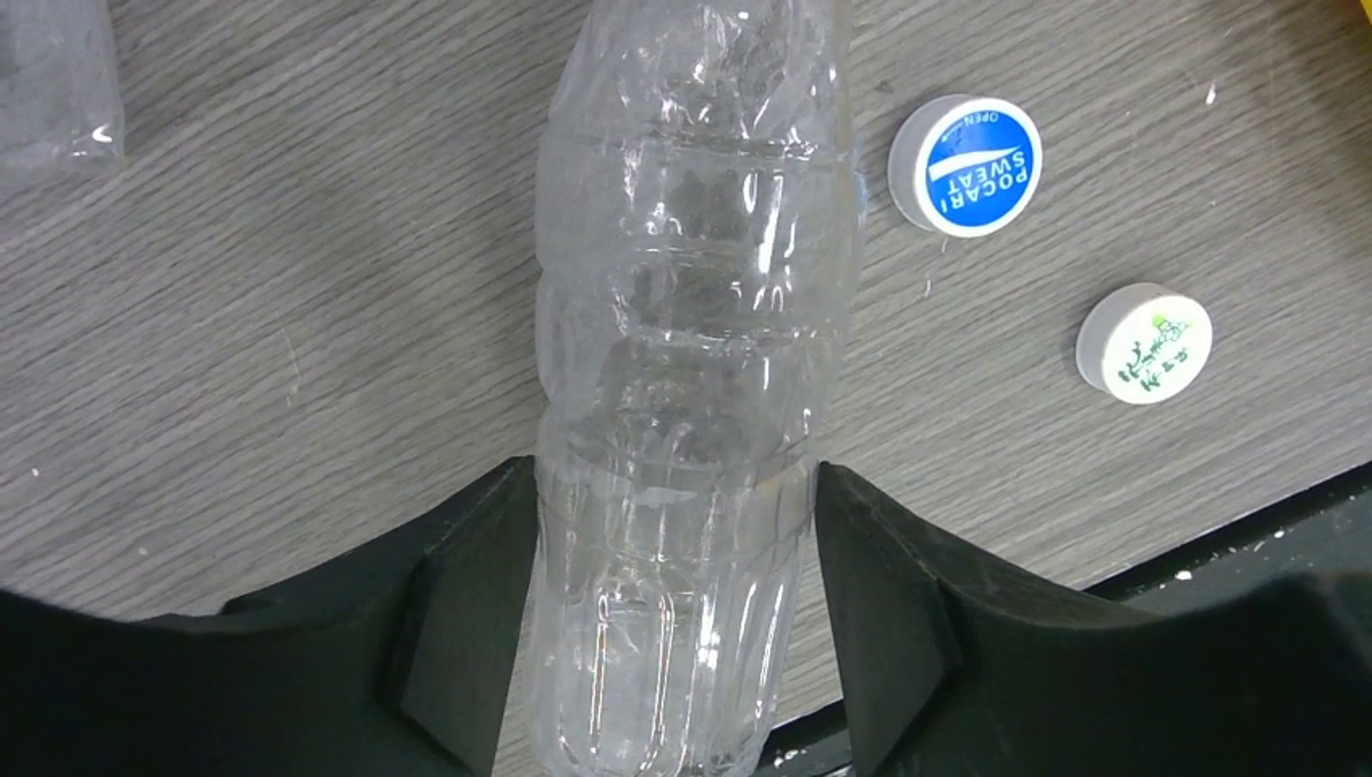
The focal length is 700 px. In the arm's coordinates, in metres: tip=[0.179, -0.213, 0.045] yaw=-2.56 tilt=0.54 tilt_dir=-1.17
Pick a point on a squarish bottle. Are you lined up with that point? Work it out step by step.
Squarish bottle: pixel (698, 174)
Spot straight below the gripper: (670, 476)
Offset right in the image ≈ 0.003 m
Offset up in the image ≈ 0.063 m
Image right, in the arm's axes = (cos(yaw), sin(yaw)) = (cos(-2.56), sin(-2.56)) = (-0.836, -0.549)
Image up, in the arm's axes = (-sin(yaw), cos(yaw)) = (0.549, -0.836)
Move = offset right * image right + offset up * image up = 0.003 * (-0.836, -0.549) + 0.063 * (0.549, -0.836) = (0.032, -0.054) m
Target = tip + move = (0.179, -0.213) + (0.032, -0.054) = (0.211, -0.267) m
Length of the move = sqrt(0.032^2 + (-0.054)^2) = 0.063 m
Lined up (within 0.02 m)? 0.063 >= 0.02, so no
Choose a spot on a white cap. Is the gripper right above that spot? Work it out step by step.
White cap: pixel (1146, 339)
Spot straight below the gripper: (670, 476)
Offset right in the image ≈ 0.121 m
Offset up in the image ≈ 0.021 m
Image right, in the arm's axes = (cos(yaw), sin(yaw)) = (cos(-2.56), sin(-2.56)) = (-0.836, -0.549)
Image up, in the arm's axes = (-sin(yaw), cos(yaw)) = (0.549, -0.836)
Move = offset right * image right + offset up * image up = 0.121 * (-0.836, -0.549) + 0.021 * (0.549, -0.836) = (-0.090, -0.084) m
Target = tip + move = (0.179, -0.213) + (-0.090, -0.084) = (0.089, -0.297) m
Length of the move = sqrt((-0.090)^2 + (-0.084)^2) = 0.123 m
Lined up (within 0.02 m)? 0.123 >= 0.02, so no
